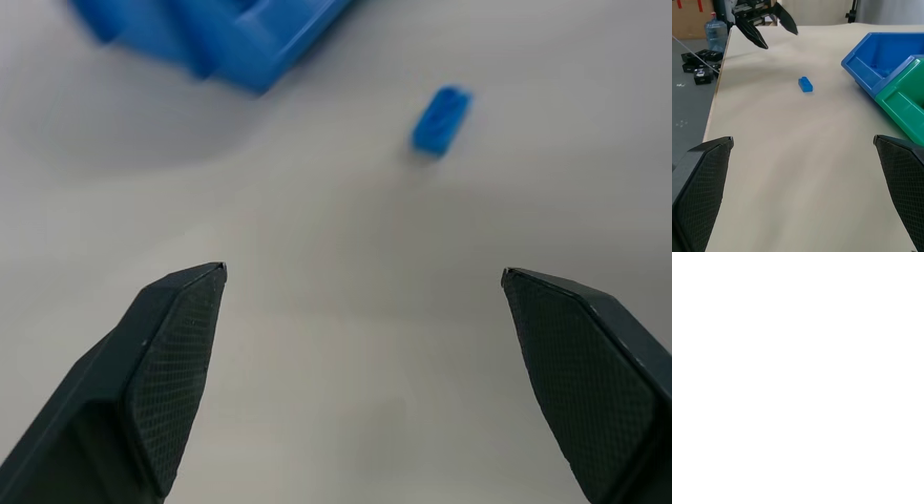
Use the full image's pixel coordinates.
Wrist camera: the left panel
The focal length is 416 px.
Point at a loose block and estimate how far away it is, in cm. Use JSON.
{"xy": [442, 118], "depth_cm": 18.4}
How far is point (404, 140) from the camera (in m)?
0.194
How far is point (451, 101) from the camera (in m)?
0.187
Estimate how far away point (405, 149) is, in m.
0.192
